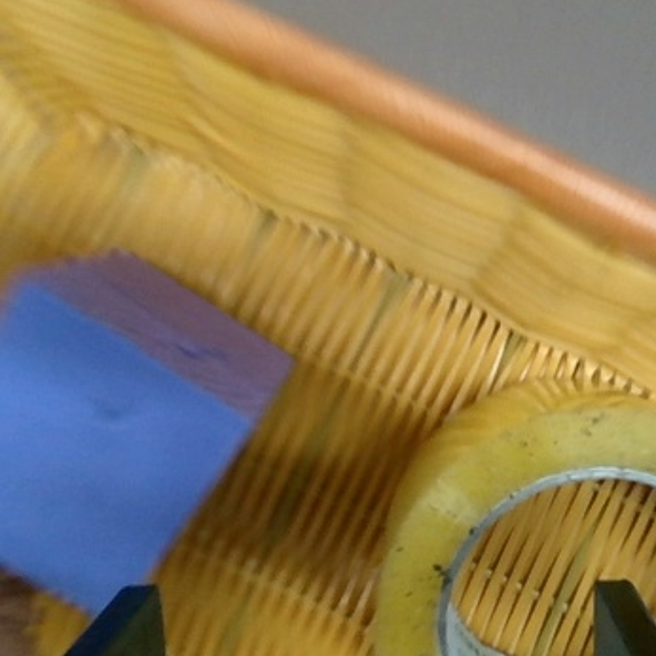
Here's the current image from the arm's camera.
Which way is the purple cube @ (84, 419) from the gripper, left or right?
[A] left
[B] right
A
whats the distance to the tape @ (425, 533) from the gripper fingers
Measure in cm.
1.9 cm
Wrist camera view: which way, up or down, to aim the gripper at the purple cube @ (84, 419)?
[A] down
[B] up
B
